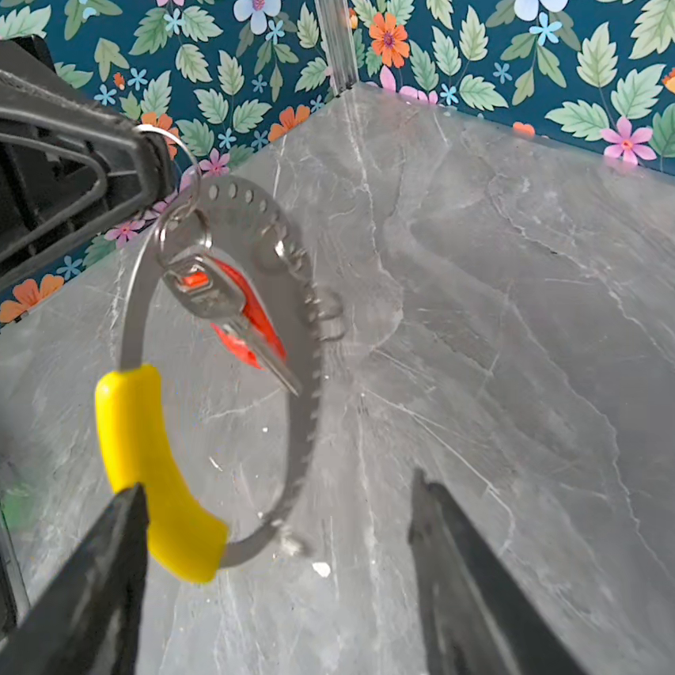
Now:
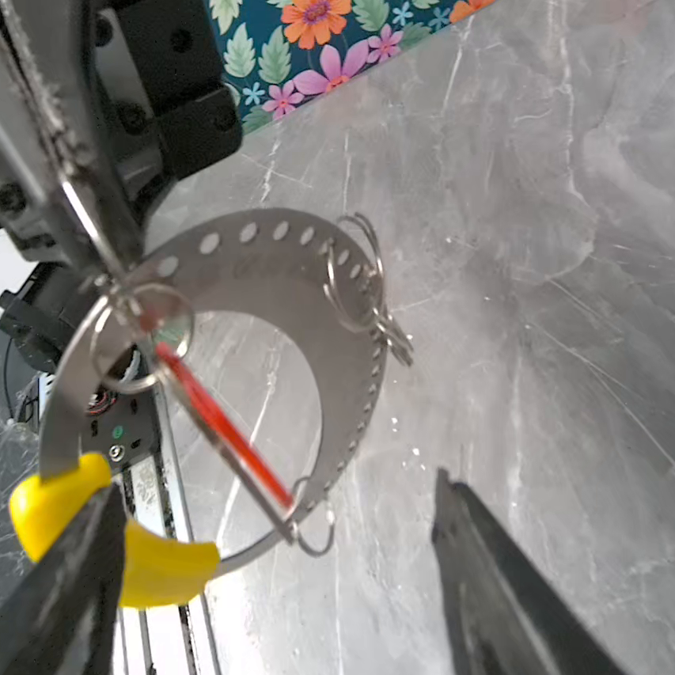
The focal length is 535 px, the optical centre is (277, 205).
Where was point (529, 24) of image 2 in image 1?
[331, 139]
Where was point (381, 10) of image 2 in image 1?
[207, 137]
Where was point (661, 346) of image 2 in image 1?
[463, 386]
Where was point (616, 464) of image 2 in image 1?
hidden
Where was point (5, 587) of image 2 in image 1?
on the gripper
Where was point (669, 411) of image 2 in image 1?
[477, 439]
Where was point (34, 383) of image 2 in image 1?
out of view
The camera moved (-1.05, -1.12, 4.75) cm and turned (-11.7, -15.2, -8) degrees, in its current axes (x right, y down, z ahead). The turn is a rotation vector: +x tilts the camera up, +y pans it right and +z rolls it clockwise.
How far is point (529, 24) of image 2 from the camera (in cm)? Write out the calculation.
Same point in image 1: (331, 139)
Lens distortion: small, but non-square pixels can throw off triangulation
Estimated depth ~ 69.6 cm
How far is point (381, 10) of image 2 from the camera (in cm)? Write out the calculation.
Same point in image 1: (207, 137)
Lens distortion: small, but non-square pixels can throw off triangulation
Estimated depth ~ 79.0 cm
